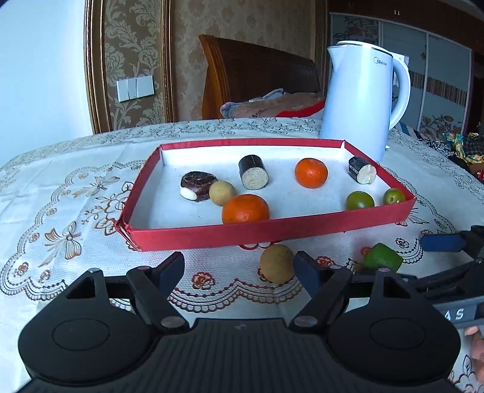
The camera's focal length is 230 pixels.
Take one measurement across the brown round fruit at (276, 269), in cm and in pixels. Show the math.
Physical size ≈ 3.3 cm
Endpoints: (276, 243), (277, 285)
Size in pixels = √((277 − 276)² + (285 − 243)²) = 42 px
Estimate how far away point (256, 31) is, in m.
1.31
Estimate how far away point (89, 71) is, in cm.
58.1
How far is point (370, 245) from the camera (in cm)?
20.2
